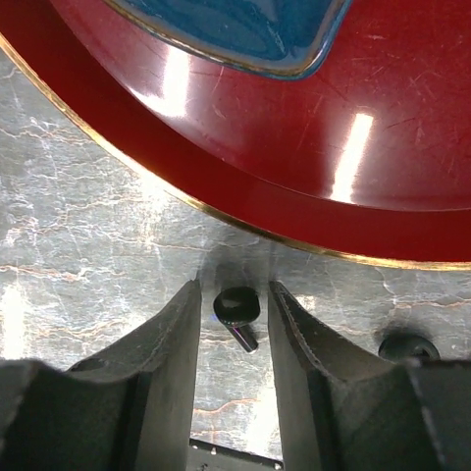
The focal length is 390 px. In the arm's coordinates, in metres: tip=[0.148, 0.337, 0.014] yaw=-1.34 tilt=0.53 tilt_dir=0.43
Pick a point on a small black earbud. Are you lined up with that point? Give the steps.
Small black earbud: at (237, 309)
Where the gripper would land: (234, 289)
Error right in the image ≈ 0.002 m
Error up in the image ≈ -0.006 m
Image right, in the arm's axes = (cos(yaw), sin(yaw)) = (cos(-1.34), sin(-1.34)) = (0.229, -0.973)
Image up, in the arm's axes = (-sin(yaw), cos(yaw)) = (0.973, 0.229)
Move = error right × image right + error up × image up = 0.002 × (0.229, -0.973) + (-0.006) × (0.973, 0.229) = (-0.005, -0.003) m
Target = tip + move = (0.148, 0.337) + (-0.005, -0.003) = (0.143, 0.334) m
Length of the move = √((-0.005)² + (-0.003)²) = 0.006 m
Lined up (within 0.02 m)? 0.006 < 0.02, so yes
